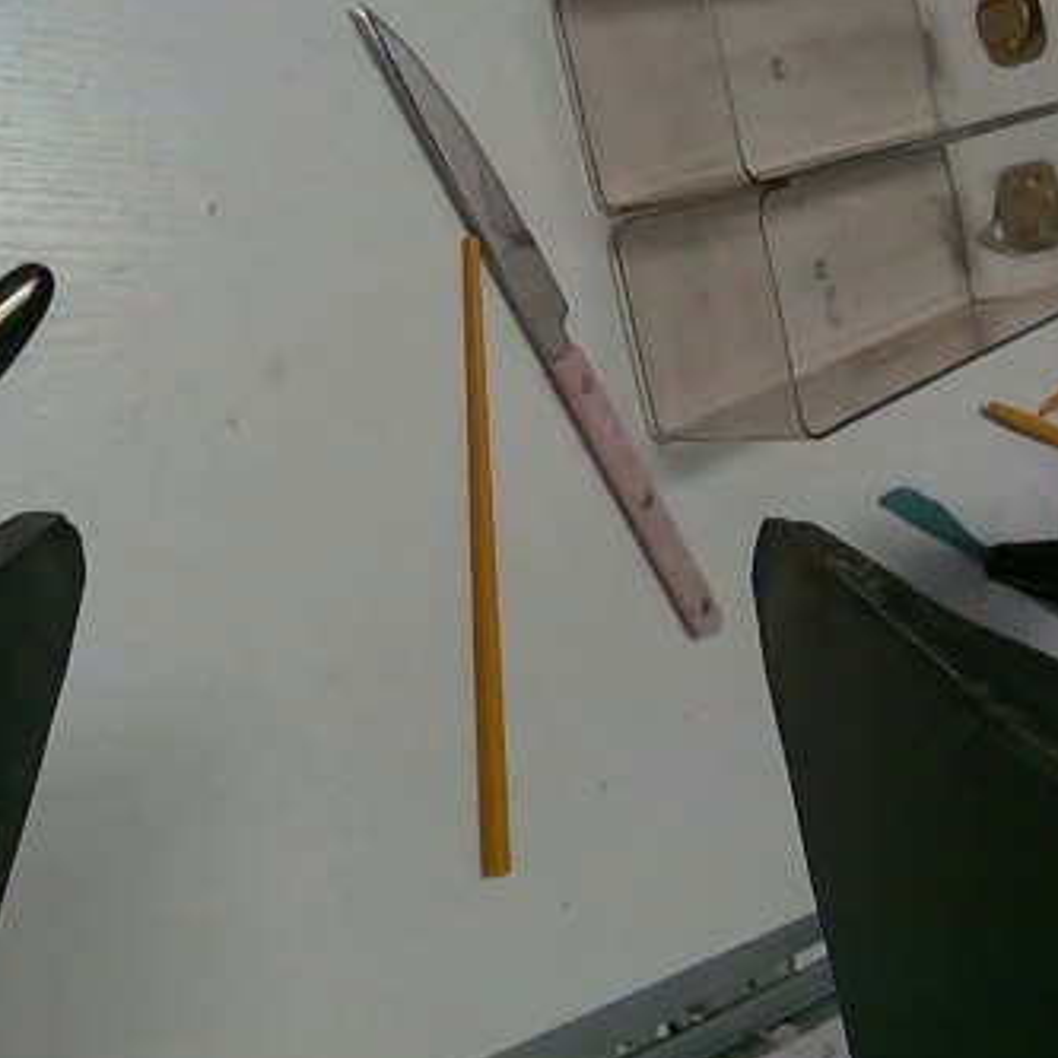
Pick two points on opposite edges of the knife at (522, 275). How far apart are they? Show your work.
Real span ≈ 22.8 cm
Edge pixels: (383, 22), (717, 629)
Apparent span = √((717 − 383)² + (629 − 22)²) = 693 px
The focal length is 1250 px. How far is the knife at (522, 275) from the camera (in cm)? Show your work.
Depth = focal length × real span / apparent span = 1250 × 22.8 / 693 = 41.1 cm
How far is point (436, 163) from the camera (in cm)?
36.8
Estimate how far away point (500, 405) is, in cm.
38.0
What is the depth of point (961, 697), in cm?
9.0
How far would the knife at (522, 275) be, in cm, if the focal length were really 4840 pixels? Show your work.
Depth = focal length × real span / apparent span = 4840 × 22.8 / 693 = 159.2 cm
